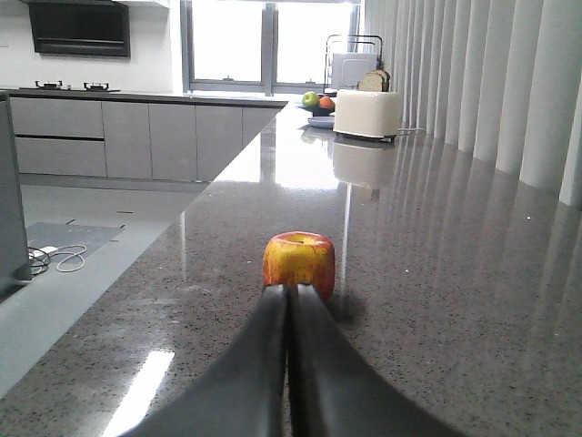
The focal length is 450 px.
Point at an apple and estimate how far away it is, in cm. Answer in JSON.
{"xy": [299, 263], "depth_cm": 38.0}
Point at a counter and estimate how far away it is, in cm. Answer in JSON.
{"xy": [454, 309], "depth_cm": 41.8}
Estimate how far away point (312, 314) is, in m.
0.103
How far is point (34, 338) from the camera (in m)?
1.866
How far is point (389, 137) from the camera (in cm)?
156.8
